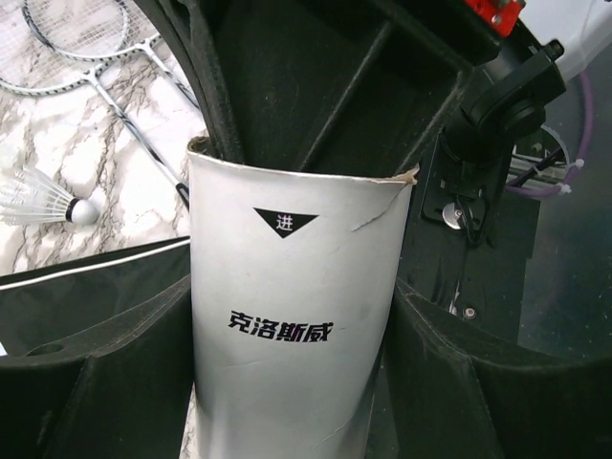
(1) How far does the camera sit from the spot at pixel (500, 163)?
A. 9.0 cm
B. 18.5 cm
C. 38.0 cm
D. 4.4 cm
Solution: C. 38.0 cm
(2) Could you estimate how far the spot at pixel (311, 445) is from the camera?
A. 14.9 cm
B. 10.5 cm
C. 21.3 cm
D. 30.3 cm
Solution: B. 10.5 cm
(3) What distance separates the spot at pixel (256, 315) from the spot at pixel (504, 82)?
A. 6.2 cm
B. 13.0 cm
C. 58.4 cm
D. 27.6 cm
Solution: D. 27.6 cm
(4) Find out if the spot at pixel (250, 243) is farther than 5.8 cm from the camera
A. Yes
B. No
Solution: A. Yes
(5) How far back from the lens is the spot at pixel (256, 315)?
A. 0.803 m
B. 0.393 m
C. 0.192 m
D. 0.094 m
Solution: D. 0.094 m
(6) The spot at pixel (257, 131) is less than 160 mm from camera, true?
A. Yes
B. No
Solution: A. Yes
